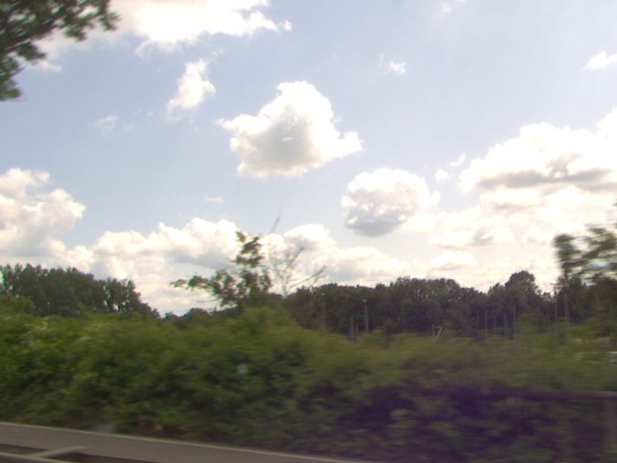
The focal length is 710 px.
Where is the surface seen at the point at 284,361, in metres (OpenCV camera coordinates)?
(-0.28, 1.53, 8.85)

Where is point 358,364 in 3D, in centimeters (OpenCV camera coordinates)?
(58, 150, 836)

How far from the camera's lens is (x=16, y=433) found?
10610 mm

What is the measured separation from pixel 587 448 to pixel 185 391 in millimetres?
5903

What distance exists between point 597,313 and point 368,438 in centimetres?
376

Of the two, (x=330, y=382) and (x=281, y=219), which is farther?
(x=281, y=219)

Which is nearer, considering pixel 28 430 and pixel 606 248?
pixel 606 248

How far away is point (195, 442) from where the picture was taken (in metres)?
9.11

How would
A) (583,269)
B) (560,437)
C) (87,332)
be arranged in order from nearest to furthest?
(560,437) < (583,269) < (87,332)

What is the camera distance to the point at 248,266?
1829cm

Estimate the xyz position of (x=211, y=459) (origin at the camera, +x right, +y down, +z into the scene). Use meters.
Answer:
(-1.05, 2.42, 8.06)

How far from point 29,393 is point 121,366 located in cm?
219

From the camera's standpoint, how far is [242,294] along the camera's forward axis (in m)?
18.0

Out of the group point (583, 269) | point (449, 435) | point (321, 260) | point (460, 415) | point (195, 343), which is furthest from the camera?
point (321, 260)

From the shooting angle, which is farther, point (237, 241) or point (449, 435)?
point (237, 241)

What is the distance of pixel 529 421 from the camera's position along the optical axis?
6.66 m

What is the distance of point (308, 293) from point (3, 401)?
7.47 meters

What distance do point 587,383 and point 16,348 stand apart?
9853mm

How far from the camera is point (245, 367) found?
9259 millimetres

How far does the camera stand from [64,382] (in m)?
11.8

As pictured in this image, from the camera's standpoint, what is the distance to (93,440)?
9.75 meters

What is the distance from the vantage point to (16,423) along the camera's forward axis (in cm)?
1157

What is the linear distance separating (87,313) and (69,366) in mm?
2042
